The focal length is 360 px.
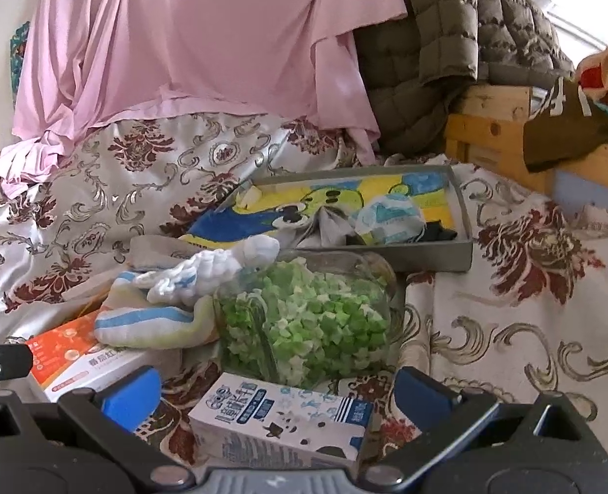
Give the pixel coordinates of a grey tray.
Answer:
(461, 220)

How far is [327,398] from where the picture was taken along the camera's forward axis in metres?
0.22

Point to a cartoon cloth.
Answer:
[338, 197]

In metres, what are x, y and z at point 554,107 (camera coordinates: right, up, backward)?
(0.355, 0.204, -0.401)

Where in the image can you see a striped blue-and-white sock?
[155, 321]

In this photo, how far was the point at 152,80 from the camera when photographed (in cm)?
93.4

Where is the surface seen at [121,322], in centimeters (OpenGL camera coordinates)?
(-13.8, -5.5, -24.8)

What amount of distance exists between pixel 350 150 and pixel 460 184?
12.14 inches

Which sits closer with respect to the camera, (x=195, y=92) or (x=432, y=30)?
(x=432, y=30)

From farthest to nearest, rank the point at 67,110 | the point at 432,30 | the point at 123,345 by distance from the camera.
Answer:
the point at 67,110, the point at 432,30, the point at 123,345

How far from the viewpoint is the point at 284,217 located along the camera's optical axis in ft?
1.81

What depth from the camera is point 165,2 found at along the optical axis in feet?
2.86

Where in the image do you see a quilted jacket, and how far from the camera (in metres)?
[446,37], 0.589 metres

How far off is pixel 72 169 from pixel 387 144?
693 millimetres

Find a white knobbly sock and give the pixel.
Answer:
[219,264]

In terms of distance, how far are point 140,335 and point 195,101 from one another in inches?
28.23

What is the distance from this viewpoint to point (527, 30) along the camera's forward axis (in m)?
0.65

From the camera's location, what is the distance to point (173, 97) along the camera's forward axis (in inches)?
32.10

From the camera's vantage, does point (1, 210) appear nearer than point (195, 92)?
Yes

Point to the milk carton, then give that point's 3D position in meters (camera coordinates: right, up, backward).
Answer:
(278,424), at (-0.014, -0.106, -0.201)

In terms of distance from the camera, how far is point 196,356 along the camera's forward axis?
0.30 meters

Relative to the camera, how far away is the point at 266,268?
0.30 metres

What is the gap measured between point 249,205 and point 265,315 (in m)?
0.36
